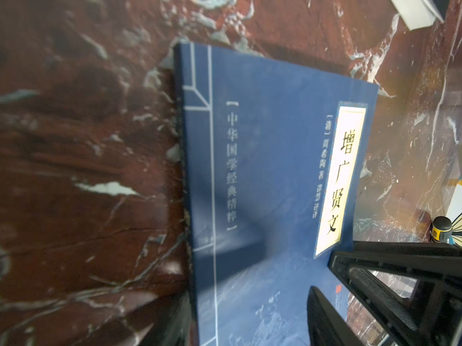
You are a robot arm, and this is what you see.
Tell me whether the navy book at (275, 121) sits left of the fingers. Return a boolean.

false

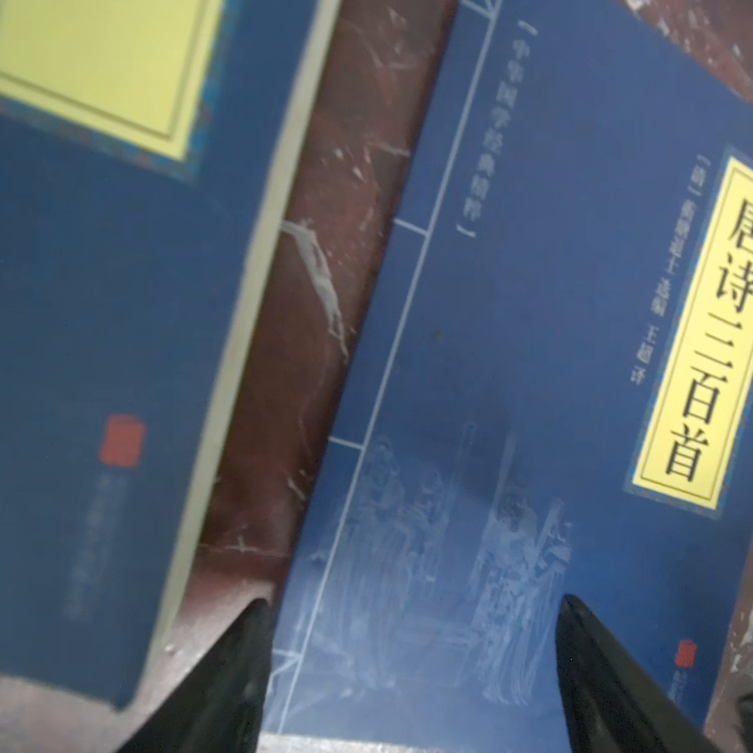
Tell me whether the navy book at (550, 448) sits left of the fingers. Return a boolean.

false

